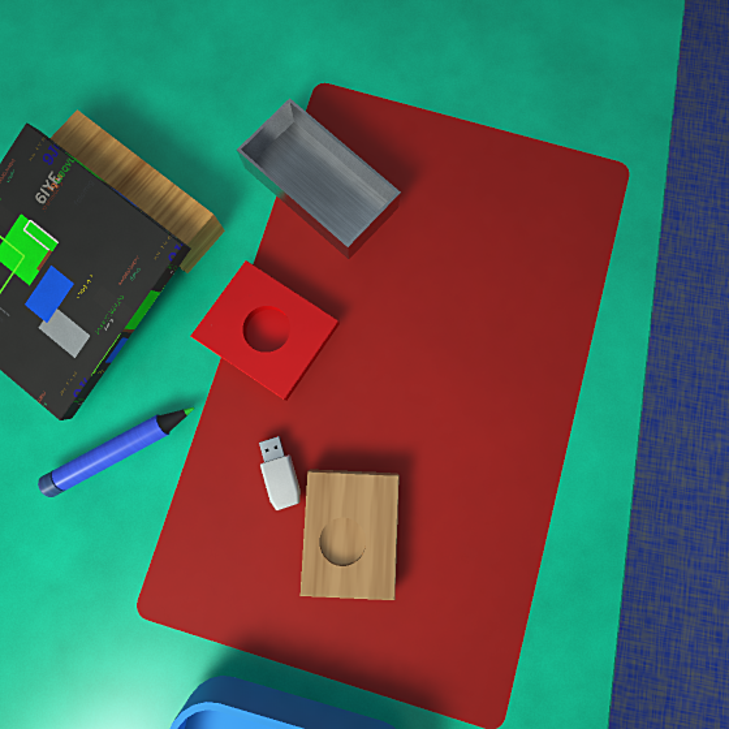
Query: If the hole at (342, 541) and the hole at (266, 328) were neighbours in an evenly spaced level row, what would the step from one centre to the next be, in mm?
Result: approx. 129 mm
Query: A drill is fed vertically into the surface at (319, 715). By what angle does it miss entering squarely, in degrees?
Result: approx. 90 degrees
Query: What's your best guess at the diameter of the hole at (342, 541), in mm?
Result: approx. 26 mm
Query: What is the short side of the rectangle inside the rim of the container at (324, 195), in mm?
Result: approx. 43 mm
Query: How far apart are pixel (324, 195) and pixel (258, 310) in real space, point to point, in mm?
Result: approx. 85 mm
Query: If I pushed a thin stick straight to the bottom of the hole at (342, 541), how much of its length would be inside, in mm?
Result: approx. 3 mm
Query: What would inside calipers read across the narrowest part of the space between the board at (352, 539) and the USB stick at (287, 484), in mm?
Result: approx. 4 mm
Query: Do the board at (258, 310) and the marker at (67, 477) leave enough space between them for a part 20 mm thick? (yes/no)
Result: yes
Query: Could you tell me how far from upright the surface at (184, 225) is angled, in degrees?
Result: approx. 90 degrees
